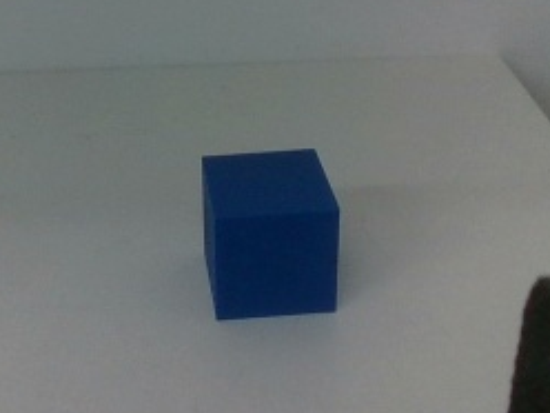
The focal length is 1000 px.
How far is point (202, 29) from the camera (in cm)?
66.0
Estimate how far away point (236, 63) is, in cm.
66.6
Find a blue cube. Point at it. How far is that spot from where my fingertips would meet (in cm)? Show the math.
Where the fingertips would meet: pixel (214, 352), depth ≈ 11.9 cm
Blue cube: pixel (269, 232), depth ≈ 39.4 cm
Ahead = object depth - fingertip depth = 39.4 - 11.9 = 27.5 cm
Right of the fingertips ≈ 3.7 cm
Down from the fingertips ≈ 2.6 cm
Distance = √(ahead² + right² + down²) = √(27.5² + 3.7² + 2.6²) = 27.9 cm
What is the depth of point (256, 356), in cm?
40.2
